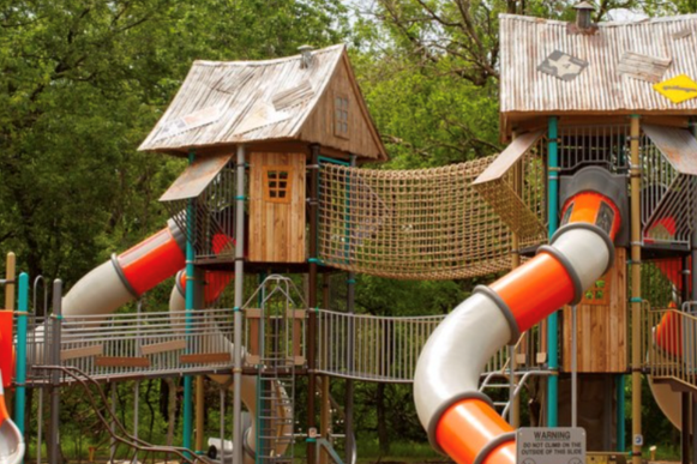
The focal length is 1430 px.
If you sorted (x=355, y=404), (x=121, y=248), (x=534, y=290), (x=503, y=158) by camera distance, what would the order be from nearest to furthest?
1. (x=534, y=290)
2. (x=503, y=158)
3. (x=121, y=248)
4. (x=355, y=404)

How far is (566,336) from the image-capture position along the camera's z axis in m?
19.0

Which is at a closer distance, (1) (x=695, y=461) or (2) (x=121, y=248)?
(1) (x=695, y=461)

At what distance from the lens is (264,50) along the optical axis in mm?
35739

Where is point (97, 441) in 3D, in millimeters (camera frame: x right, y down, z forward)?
(-6069, 5080, 34652)

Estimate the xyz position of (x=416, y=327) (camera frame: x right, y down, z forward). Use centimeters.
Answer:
(115, 162, 2408)

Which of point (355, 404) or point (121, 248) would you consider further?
point (355, 404)

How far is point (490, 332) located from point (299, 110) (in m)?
6.22

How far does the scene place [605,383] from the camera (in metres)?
19.6

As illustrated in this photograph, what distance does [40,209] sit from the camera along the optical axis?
116ft

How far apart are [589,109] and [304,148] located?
4448mm

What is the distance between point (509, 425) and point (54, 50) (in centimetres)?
2371

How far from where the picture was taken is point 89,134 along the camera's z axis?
33.4 metres

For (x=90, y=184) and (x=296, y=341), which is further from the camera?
(x=90, y=184)

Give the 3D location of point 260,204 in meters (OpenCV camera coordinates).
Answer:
(-1.28, -0.40, 20.86)

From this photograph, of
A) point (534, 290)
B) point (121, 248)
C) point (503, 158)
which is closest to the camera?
point (534, 290)

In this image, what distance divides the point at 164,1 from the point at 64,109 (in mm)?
4387

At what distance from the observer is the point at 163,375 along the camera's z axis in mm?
19627

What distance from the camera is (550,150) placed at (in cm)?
1919

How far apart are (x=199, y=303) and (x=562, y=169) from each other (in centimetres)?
602

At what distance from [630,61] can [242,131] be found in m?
5.65

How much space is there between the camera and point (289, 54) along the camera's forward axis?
36.4m

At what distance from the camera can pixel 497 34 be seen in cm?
3478
